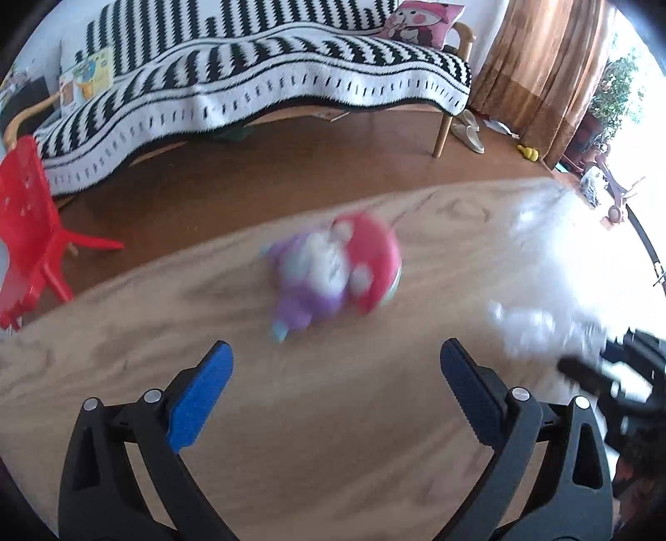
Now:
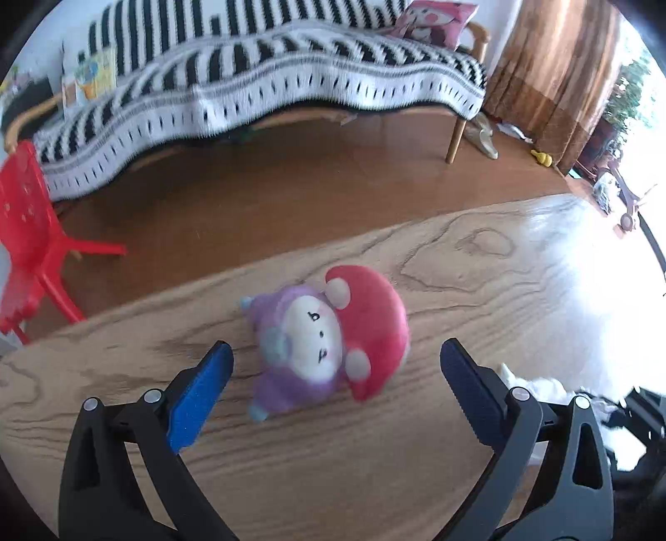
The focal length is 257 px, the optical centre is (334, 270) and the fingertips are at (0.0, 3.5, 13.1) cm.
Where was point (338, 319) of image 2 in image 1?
[345, 247]
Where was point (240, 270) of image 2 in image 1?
[255, 229]
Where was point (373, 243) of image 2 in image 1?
[366, 207]
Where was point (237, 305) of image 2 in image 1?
[257, 252]
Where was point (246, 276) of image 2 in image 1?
[261, 233]
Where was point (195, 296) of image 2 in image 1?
[214, 253]
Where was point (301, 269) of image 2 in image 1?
[308, 227]
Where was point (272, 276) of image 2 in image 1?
[285, 230]
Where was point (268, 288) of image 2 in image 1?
[284, 236]
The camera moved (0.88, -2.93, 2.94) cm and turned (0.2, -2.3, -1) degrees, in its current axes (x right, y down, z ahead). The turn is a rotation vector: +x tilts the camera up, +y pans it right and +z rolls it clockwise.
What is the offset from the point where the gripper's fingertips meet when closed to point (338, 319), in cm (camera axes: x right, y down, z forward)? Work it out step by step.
Match in image 1: (345, 247)
Lens distortion: small
With the camera's turn undone = (345, 247) rotated by (-0.2, 2.3, 1) degrees = (356, 248)
Shift in y = 248 - 319 = -71 px
Pixels from centre = 248 - 270 = -22 px
Depth = (focal length × move down - pixels from centre × move ahead) / shift = (257 × (-2.93) - (-22) × 2.94) / (-71) = (-753.01 - (-64.68)) / (-71) = -688.33 / (-71) = 9.7 cm
Right of the camera = (x - centre x) × depth / focal length = (338 - 334) × 9.7 / 257 = 0.2 cm
Down from the camera = (y - centre y) × depth / focal length = (319 - 270) × 9.7 / 257 = 1.8 cm
From the fingertips = (right, down, depth) - fingertips = (0.2, 1.8, 9.7) - (0.0, 3.5, 13.1) = (0.2, -1.7, -3.4) cm
Would the fingertips close on that exact spot? no
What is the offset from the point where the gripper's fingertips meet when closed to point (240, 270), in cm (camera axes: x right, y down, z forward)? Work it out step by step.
Match in image 1: (255, 229)
Lens distortion: small
With the camera's turn undone = (255, 229) rotated by (-0.2, 2.3, 1) degrees = (267, 229)
Shift in y = 229 - 270 = -41 px
Pixels from centre = 229 - 270 = -41 px
Depth = (focal length × move down - pixels from centre × move ahead) / shift = (257 × (-2.93) - (-41) × 2.94) / (-41) = (-753.01 - (-120.54)) / (-41) = -632.47 / (-41) = 15.4 cm
Right of the camera ≈ -5.9 cm
Down from the camera ≈ 0.0 cm
From the fingertips = (right, down, depth) - fingertips = (-5.9, 0.0, 15.4) - (0.0, 3.5, 13.1) = (-5.9, -3.5, 2.3) cm
Would the fingertips close on that exact spot? no
